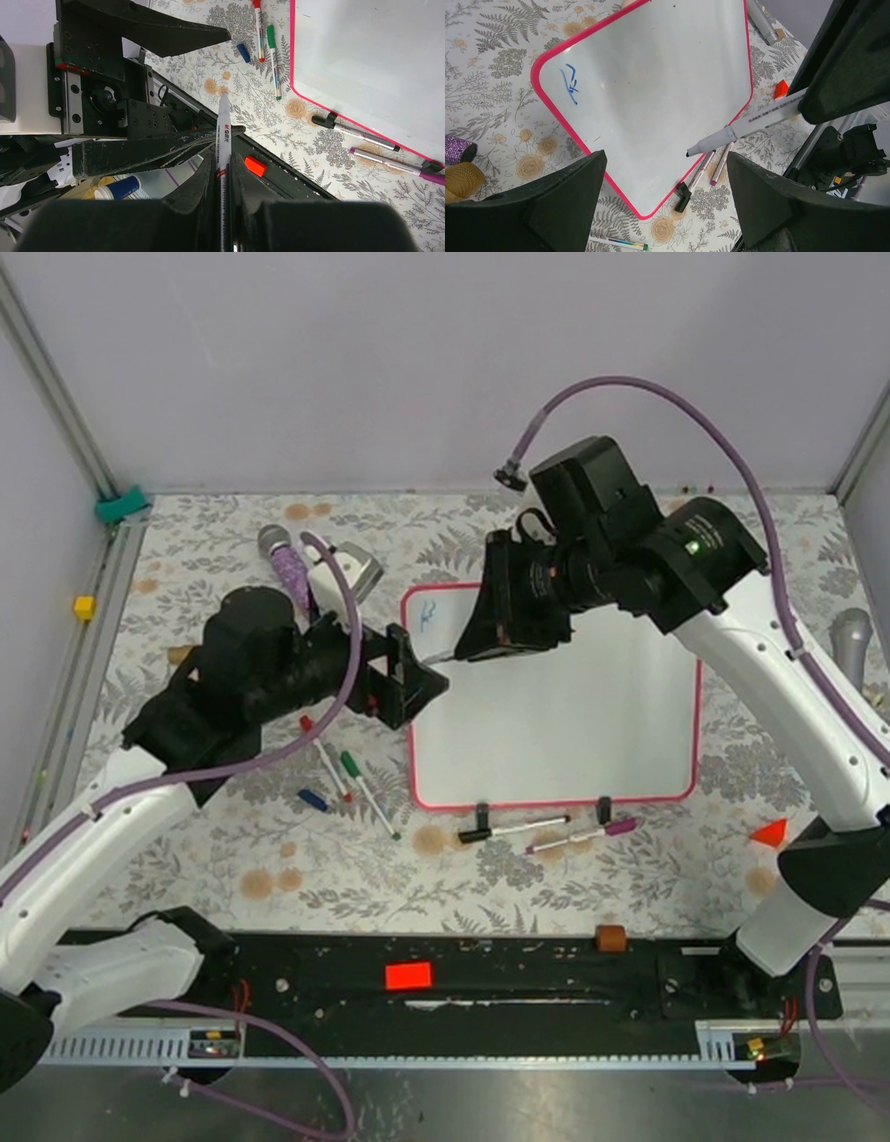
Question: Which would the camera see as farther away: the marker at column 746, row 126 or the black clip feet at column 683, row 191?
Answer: the black clip feet

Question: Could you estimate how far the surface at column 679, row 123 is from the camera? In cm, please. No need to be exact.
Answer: about 35 cm

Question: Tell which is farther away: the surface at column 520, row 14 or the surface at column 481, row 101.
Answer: the surface at column 520, row 14

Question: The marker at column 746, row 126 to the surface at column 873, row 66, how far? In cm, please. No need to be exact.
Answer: about 5 cm

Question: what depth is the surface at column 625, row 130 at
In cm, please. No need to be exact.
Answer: about 28 cm

